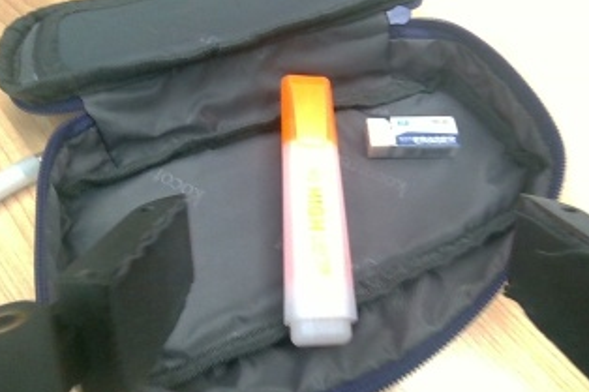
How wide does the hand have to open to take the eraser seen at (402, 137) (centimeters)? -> 1.9 centimeters.
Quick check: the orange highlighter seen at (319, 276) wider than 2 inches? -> No.
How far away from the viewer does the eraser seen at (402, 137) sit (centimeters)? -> 19.2 centimeters.
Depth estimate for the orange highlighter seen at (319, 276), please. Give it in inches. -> 5.7 inches.
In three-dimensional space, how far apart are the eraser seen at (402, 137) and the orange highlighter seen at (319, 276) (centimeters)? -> 8.3 centimeters.
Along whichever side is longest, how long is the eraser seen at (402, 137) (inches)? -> 1.7 inches.
